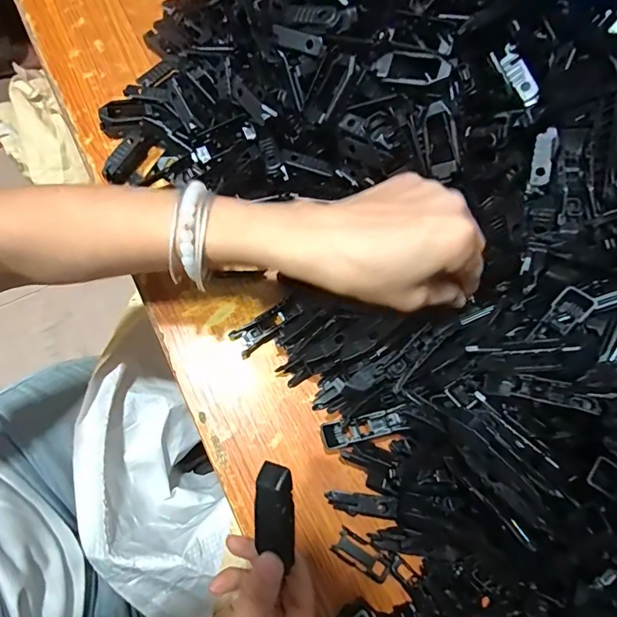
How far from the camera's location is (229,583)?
0.28 m

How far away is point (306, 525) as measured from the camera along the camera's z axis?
1.059 ft

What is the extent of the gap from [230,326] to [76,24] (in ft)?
1.06

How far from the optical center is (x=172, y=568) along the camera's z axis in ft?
1.15

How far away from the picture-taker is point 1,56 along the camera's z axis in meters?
0.96

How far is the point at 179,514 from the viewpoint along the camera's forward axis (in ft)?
1.51

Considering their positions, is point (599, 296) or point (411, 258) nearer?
point (411, 258)

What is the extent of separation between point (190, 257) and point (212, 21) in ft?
0.87

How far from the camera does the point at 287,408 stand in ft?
1.13

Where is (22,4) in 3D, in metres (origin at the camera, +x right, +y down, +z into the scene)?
(-0.269, -0.282, 0.413)

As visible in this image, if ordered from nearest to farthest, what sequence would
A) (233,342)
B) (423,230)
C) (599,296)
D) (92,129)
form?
(423,230)
(599,296)
(233,342)
(92,129)

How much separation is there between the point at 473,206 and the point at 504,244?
1.30 inches

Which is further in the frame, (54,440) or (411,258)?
(54,440)

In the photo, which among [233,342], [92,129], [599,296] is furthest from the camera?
[92,129]

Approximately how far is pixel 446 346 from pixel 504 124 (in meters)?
0.14

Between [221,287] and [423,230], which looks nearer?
[423,230]

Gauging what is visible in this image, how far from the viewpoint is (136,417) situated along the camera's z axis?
0.45 meters

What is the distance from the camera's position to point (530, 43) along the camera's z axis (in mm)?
352

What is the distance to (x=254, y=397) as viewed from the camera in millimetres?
345

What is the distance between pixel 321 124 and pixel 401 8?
8.5 centimetres

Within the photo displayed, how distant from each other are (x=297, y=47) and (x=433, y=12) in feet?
0.30

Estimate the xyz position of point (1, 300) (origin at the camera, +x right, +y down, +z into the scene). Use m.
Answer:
(-0.641, -0.014, 0.889)

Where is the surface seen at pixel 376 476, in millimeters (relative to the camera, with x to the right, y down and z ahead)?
(48, 125, 337)
